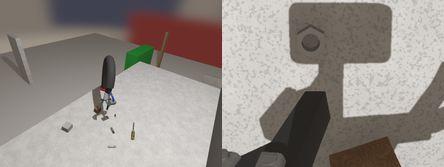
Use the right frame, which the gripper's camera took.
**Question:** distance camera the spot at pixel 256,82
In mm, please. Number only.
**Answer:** 207

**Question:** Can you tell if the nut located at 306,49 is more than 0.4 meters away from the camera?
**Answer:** No

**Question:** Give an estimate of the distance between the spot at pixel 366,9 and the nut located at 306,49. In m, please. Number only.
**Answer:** 0.043

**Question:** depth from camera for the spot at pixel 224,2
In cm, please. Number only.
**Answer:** 18.7

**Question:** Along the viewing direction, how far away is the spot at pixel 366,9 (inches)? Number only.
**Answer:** 7.6

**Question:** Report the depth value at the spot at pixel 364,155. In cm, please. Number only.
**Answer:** 21.5

